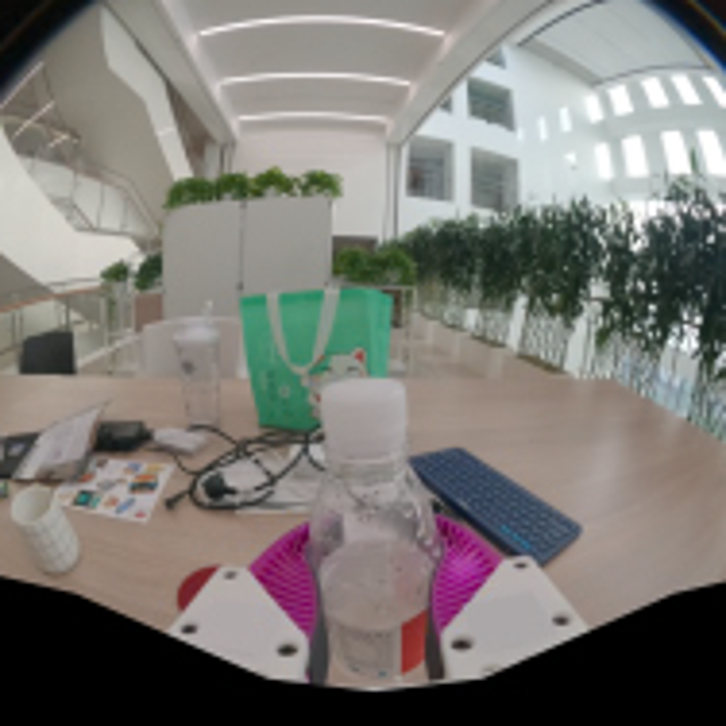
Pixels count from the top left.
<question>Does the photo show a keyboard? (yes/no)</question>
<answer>yes</answer>
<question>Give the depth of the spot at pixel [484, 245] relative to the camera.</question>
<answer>It's about 11.1 ft away.</answer>
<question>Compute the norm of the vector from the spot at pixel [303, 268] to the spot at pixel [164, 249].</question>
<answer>roughly 4.3 ft</answer>
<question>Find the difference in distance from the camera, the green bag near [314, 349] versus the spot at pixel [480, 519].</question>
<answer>0.6 ft behind.</answer>
